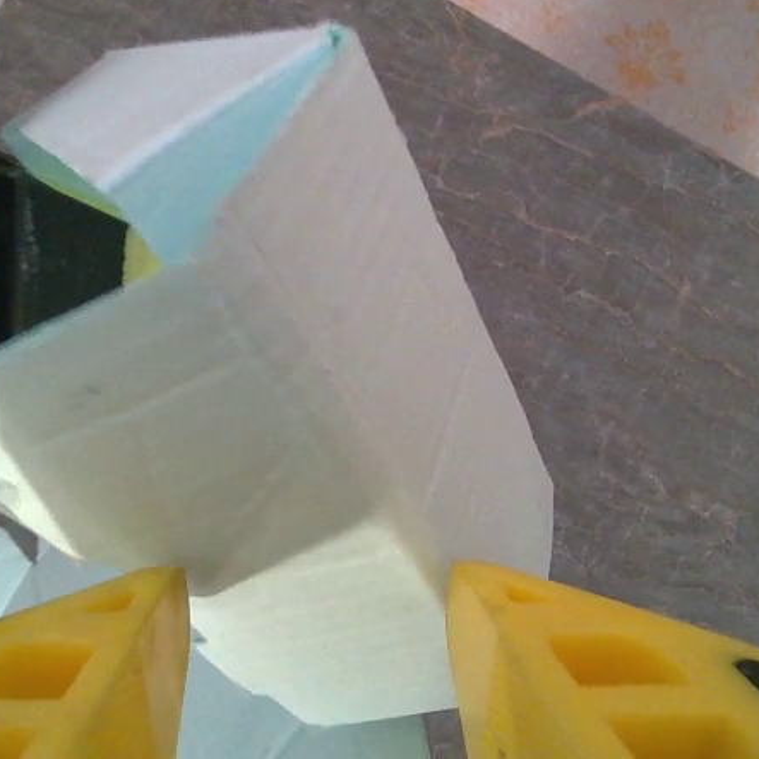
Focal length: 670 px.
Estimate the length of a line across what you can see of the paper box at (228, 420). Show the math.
Physical size ≈ 7.0 cm
Endpoints: (121, 567), (415, 169)
Size in pixels = √((415 − 121)² + (567 − 169)²) = 495 px
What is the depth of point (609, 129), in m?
0.466
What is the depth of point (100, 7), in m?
0.558
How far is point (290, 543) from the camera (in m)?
0.088
